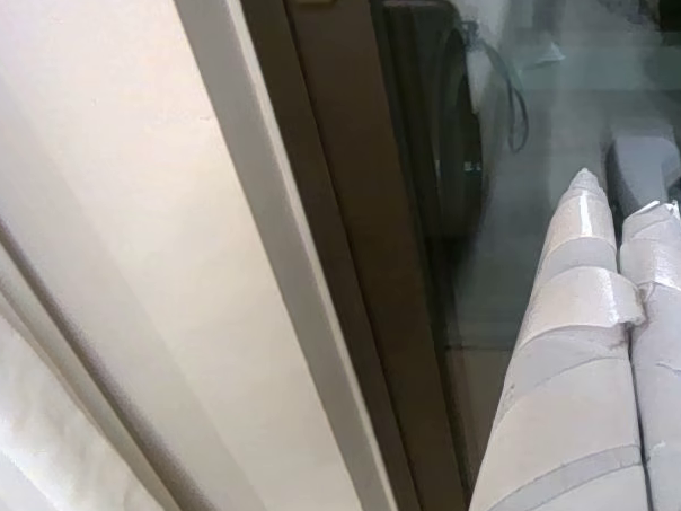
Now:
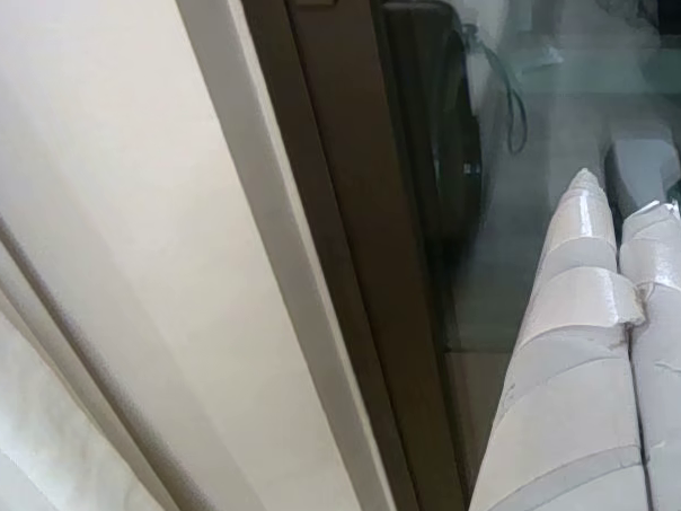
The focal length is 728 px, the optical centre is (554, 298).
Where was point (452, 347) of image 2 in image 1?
[453, 346]
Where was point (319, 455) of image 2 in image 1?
[320, 454]
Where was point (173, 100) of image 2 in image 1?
[171, 100]
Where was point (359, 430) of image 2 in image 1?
[359, 429]
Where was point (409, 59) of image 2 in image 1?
[409, 57]
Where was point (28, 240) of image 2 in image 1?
[27, 241]
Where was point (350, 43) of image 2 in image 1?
[348, 42]
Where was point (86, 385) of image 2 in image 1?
[85, 385]
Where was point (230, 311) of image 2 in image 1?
[230, 311]
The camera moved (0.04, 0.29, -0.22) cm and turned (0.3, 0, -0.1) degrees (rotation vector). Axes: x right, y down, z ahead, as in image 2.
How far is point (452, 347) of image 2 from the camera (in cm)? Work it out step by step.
In image 1: (453, 346)
Lens distortion: small
With the camera's turn undone = (453, 346) rotated by (-0.3, 0, 0.1) degrees = (453, 350)
Parallax in y = 350 − 347 = 3 px, too small to triangulate
Estimated depth ≈ 83.6 cm
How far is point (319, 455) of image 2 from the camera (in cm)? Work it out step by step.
In image 1: (320, 454)
Lens distortion: small
With the camera's turn undone = (320, 454) rotated by (-0.3, 0, 0.1) degrees = (319, 458)
Parallax in y = 458 − 455 = 3 px, too small to triangulate
Estimated depth ≈ 80.4 cm
